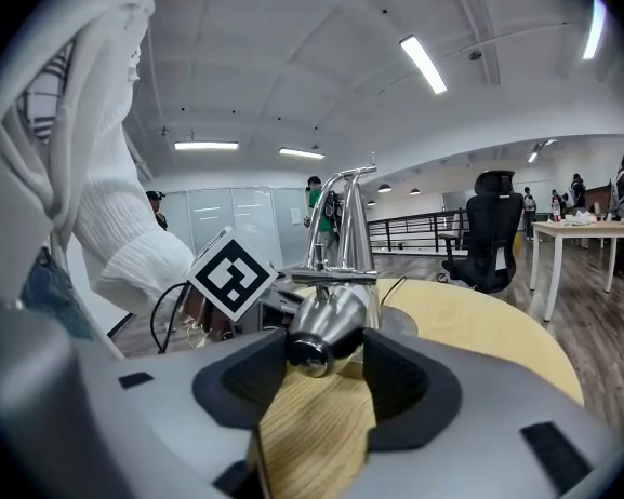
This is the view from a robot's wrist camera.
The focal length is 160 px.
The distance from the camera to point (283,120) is 333.0 centimetres.
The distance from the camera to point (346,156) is 466.9 centimetres.
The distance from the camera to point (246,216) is 411.8 centimetres.
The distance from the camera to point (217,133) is 313.4 centimetres.
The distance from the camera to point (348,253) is 20.7 centimetres.
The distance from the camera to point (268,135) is 372.3 centimetres.
